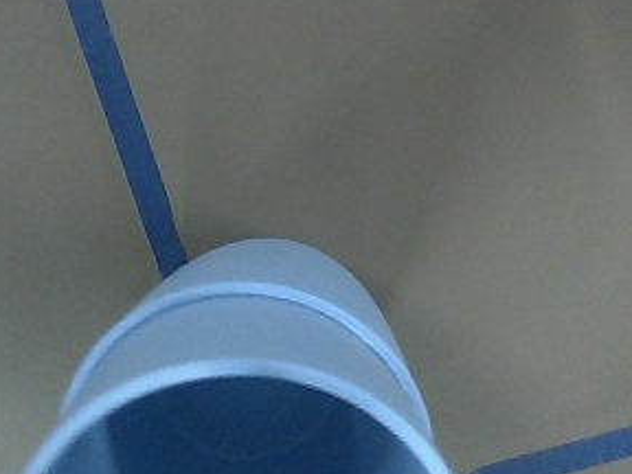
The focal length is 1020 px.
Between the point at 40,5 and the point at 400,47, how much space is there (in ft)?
0.343

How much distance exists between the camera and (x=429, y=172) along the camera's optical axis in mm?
301

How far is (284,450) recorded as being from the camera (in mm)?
302

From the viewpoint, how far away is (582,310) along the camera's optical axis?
0.309m

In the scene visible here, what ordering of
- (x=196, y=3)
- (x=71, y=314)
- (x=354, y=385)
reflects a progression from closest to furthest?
(x=354, y=385) → (x=196, y=3) → (x=71, y=314)

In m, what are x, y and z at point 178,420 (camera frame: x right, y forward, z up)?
(-0.040, 0.300, -0.054)

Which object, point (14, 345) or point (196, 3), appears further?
point (14, 345)

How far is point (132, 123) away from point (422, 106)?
85 millimetres

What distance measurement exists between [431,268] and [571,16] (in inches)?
3.28

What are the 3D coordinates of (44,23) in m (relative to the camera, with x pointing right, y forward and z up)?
(-0.079, 0.295, 0.062)

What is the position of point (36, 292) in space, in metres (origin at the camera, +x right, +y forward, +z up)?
(-0.086, 0.312, -0.017)

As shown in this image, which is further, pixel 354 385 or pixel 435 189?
pixel 435 189

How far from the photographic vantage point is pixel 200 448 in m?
0.296

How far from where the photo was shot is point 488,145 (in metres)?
0.299

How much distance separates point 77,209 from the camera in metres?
0.307

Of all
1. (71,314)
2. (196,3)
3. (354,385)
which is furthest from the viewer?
(71,314)

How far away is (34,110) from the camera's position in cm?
30.1

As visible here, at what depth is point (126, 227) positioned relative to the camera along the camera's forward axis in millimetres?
307

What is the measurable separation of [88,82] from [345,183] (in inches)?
3.19

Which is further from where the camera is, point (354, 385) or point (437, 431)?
point (437, 431)

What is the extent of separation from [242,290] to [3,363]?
13.6 centimetres

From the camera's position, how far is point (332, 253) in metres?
0.308

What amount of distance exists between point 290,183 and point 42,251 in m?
0.078
